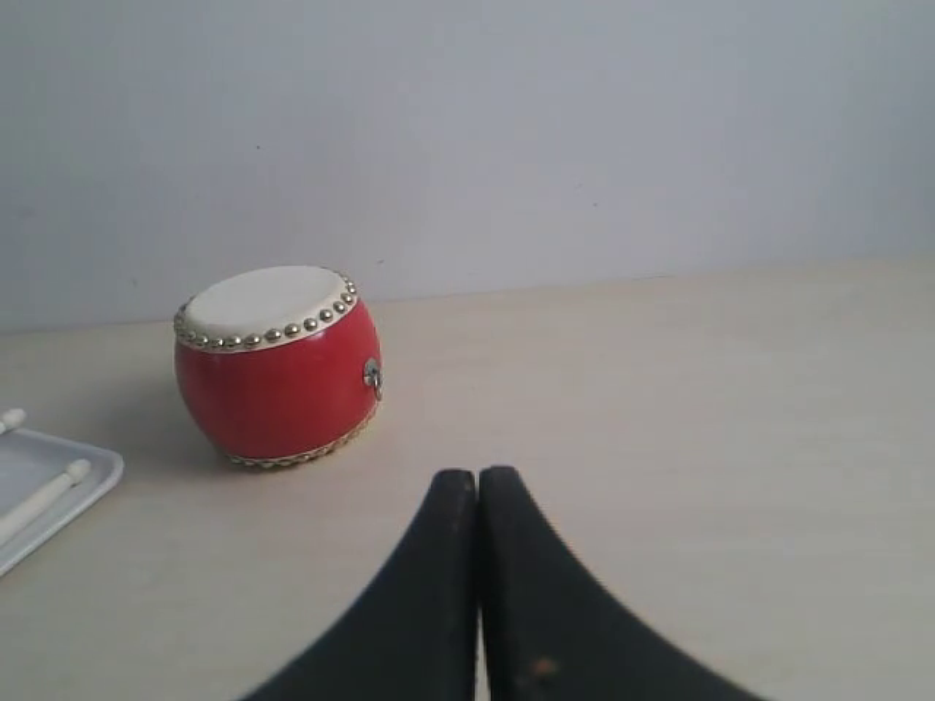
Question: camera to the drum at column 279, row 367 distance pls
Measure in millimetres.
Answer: 452 mm

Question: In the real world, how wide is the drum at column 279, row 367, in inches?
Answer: 5 in

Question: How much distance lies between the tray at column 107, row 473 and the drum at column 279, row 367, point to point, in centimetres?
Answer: 16 cm

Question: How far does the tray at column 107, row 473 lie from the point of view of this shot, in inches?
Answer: 20 in

